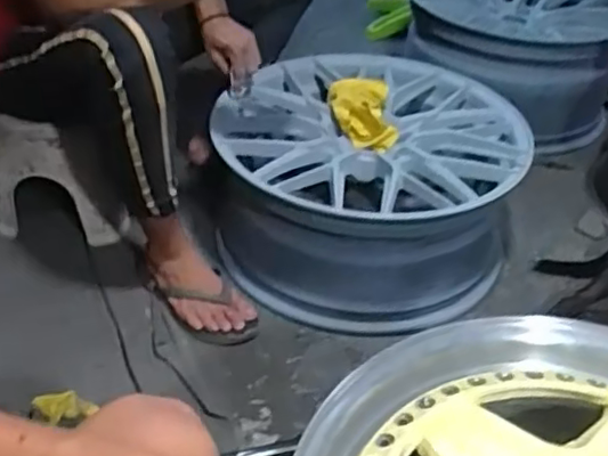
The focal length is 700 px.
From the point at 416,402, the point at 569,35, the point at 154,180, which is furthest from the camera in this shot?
the point at 569,35

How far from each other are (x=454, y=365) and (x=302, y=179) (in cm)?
51.8

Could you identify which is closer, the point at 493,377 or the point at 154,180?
the point at 493,377

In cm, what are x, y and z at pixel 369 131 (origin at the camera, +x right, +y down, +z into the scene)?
(11.4, -17.0, 123.9)

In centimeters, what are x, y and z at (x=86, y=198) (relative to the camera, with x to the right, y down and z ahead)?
(-39.7, -5.3, 128.8)

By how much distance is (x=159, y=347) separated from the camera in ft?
3.649

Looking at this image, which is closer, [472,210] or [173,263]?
[472,210]

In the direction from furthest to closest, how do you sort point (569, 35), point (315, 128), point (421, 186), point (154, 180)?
point (569, 35), point (315, 128), point (421, 186), point (154, 180)

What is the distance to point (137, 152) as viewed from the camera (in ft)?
3.183

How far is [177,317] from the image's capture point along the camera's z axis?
45.69 inches

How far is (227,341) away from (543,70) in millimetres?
958

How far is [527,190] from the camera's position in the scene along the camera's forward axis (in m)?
1.540

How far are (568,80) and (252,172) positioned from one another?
2.791ft

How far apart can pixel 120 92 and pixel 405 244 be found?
0.474 m

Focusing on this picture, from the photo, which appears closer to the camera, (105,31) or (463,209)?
(105,31)

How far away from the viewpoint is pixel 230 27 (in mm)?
1266

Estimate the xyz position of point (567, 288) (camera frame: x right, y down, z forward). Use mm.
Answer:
(473, 109, 1260)

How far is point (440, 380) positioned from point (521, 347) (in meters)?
0.084

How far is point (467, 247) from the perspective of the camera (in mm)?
1148

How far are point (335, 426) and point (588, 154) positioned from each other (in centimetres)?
130.9

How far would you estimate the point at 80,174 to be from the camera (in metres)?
1.256

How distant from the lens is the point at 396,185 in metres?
1.142

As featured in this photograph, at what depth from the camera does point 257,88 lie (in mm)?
1354
